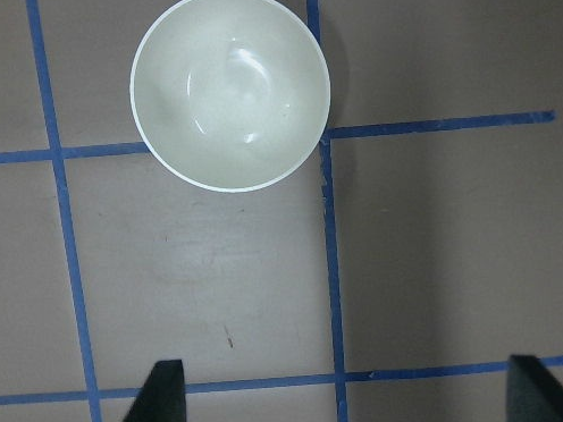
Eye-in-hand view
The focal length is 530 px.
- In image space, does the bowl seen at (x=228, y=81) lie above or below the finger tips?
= above
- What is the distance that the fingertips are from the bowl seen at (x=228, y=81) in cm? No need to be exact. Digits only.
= 34
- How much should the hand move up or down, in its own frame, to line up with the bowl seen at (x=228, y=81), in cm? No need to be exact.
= 11 up
